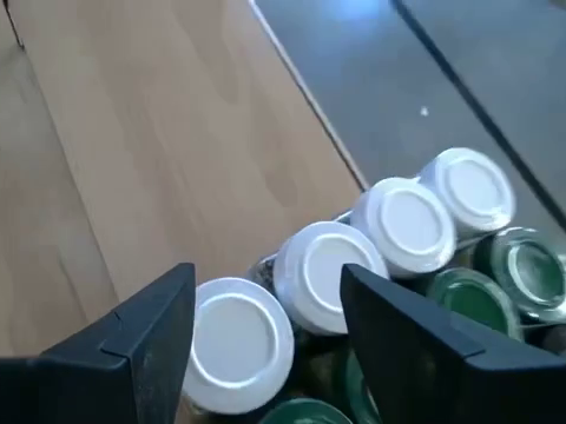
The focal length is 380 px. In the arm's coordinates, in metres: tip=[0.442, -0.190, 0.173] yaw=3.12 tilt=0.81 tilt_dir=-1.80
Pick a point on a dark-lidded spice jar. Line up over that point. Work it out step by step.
Dark-lidded spice jar: pixel (514, 254)
Spot straight below the gripper: (245, 300)
Error right in the image ≈ 0.125 m
Error up in the image ≈ 0.027 m
Image right, in the arm's axes = (cos(yaw), sin(yaw)) = (cos(3.12), sin(3.12)) = (-1.000, 0.022)
Image up, in the arm's axes = (-sin(yaw), cos(yaw)) = (-0.022, -1.000)
Move = error right × image right + error up × image up = 0.125 × (-1.000, 0.022) + 0.027 × (-0.022, -1.000) = (-0.126, -0.024) m
New position = tip + move = (0.442, -0.190) + (-0.126, -0.024) = (0.316, -0.214) m
Distance to move = √((-0.126)² + (-0.024)²) = 0.128 m
Lined up already (within 0.02 m)? 0.128 ≥ 0.02, so no
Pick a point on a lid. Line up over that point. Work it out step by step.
Lid: pixel (401, 217)
Spot straight below the gripper: (245, 300)
Error right in the image ≈ 0.069 m
Error up in the image ≈ 0.040 m
Image right, in the arm's axes = (cos(yaw), sin(yaw)) = (cos(3.12), sin(3.12)) = (-1.000, 0.022)
Image up, in the arm's axes = (-sin(yaw), cos(yaw)) = (-0.022, -1.000)
Move = error right × image right + error up × image up = 0.069 × (-1.000, 0.022) + 0.040 × (-0.022, -1.000) = (-0.070, -0.038) m
New position = tip + move = (0.442, -0.190) + (-0.070, -0.038) = (0.372, -0.228) m
Distance to move = √((-0.070)² + (-0.038)²) = 0.080 m
Lined up already (within 0.02 m)? 0.080 ≥ 0.02, so no
